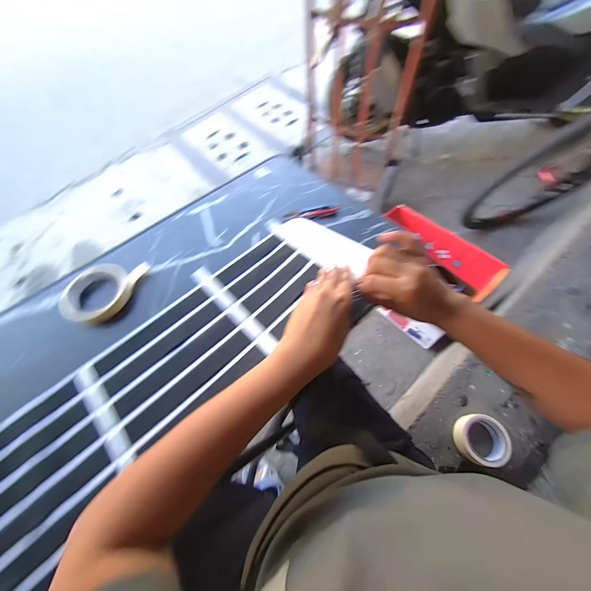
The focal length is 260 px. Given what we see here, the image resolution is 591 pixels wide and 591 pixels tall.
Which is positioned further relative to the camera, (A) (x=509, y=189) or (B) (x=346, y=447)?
(A) (x=509, y=189)

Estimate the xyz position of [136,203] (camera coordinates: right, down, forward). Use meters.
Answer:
(-0.992, -0.575, 1.625)

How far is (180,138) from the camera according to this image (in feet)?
5.885

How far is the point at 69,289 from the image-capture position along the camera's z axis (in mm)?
399

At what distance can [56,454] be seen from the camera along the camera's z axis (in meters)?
0.308

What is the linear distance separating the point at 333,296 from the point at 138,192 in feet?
5.934

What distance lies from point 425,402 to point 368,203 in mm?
1172

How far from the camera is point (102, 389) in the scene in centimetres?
34.2

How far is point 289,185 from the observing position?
524 millimetres

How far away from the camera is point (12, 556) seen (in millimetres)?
267

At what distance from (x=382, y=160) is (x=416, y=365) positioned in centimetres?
107.4

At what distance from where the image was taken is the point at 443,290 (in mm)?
300

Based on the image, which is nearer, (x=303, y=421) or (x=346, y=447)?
(x=346, y=447)

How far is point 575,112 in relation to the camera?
4.625ft

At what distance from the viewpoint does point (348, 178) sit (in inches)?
57.98

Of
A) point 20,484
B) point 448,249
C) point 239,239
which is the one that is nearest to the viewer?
point 20,484

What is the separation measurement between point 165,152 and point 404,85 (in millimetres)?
1497

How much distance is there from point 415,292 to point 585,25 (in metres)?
1.799

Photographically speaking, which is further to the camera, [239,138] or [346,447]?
[239,138]

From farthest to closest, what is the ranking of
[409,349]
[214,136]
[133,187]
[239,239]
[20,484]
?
[214,136] > [133,187] > [409,349] > [239,239] > [20,484]

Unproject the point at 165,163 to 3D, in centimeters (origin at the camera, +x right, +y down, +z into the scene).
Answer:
(-86.2, -87.2, 172.1)

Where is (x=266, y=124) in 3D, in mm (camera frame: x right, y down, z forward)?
(-209, -1252, 1903)

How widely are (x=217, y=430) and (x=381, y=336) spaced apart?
3.057 feet
